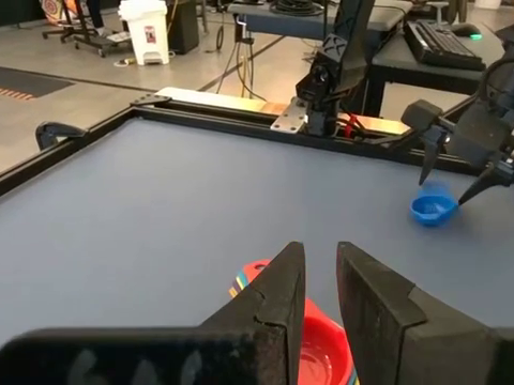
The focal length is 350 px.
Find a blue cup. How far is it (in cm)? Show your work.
Position in the image: (433, 204)
Edge pixels: (418, 194), (450, 216)
Size in the image = √((450 - 418)² + (216 - 194)²) = 39 px
True size ≈ 4.8 cm
Distance = focal length × true size / size in the image = 350 × 4.8 / 39 = 43.1 cm
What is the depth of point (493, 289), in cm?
36.7
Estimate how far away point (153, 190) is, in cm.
48.6
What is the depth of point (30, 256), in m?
0.377
